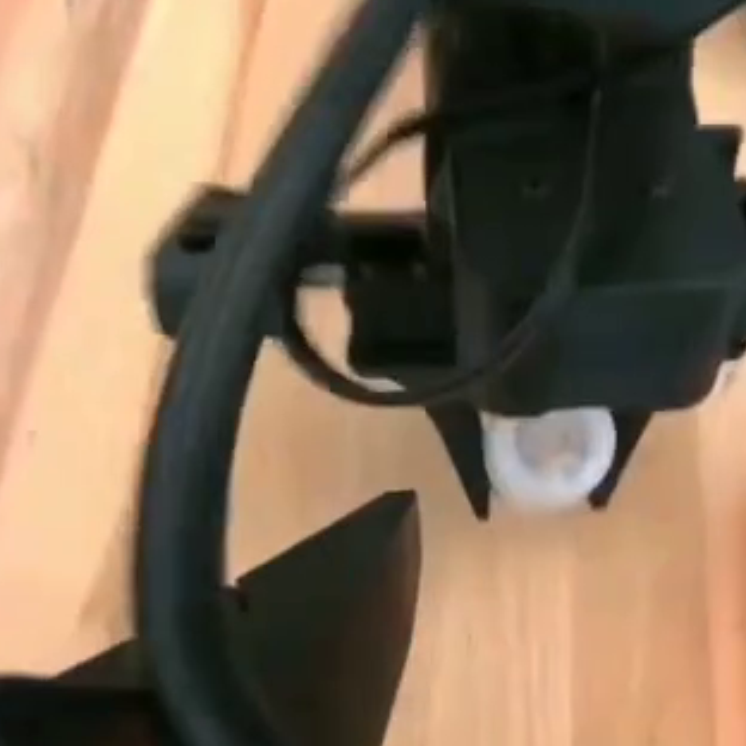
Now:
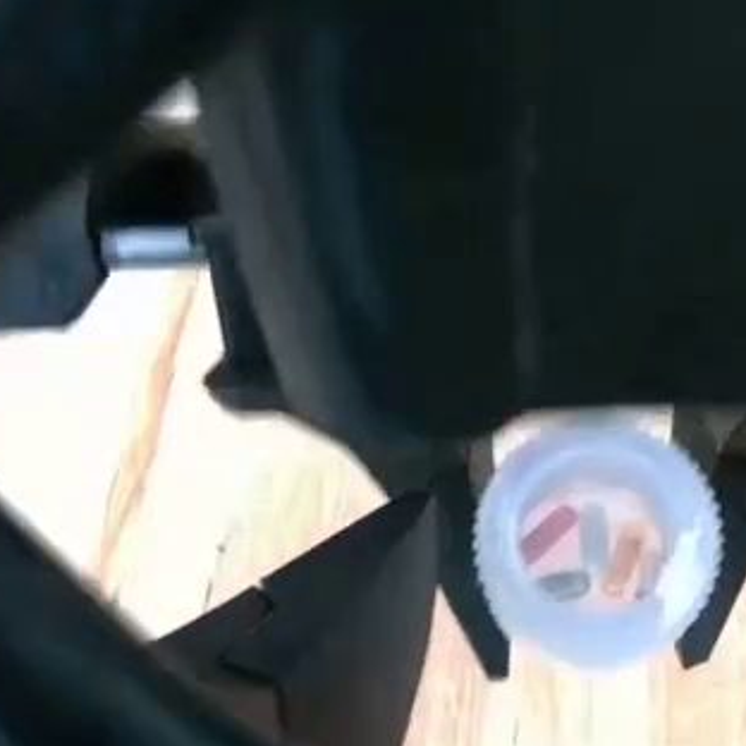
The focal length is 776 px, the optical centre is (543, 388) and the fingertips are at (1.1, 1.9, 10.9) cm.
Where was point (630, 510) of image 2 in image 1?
[572, 435]
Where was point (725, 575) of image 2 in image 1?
[616, 460]
